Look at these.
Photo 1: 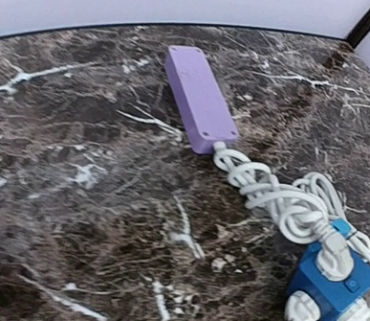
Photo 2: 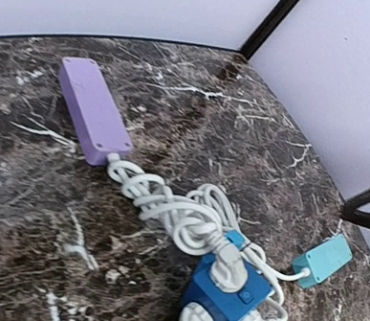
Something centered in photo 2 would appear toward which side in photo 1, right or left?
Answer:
Right
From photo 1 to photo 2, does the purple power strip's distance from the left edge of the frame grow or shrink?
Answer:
Shrink
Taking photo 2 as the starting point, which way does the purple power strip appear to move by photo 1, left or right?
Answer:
Right
